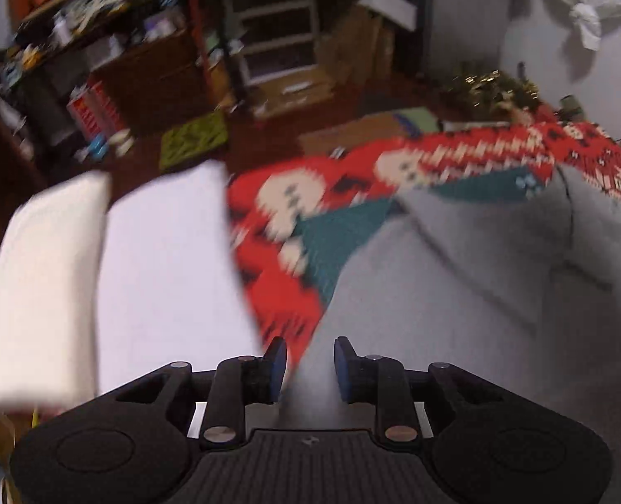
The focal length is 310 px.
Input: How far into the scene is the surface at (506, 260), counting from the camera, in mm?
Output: approximately 231 mm
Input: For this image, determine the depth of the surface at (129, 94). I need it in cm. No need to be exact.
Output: approximately 118 cm
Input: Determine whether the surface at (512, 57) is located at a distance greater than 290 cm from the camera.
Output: no
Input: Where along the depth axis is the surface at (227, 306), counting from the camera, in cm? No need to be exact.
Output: approximately 21 cm
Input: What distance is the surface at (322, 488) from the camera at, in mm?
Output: approximately 43 mm
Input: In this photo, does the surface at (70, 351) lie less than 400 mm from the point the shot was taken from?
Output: yes
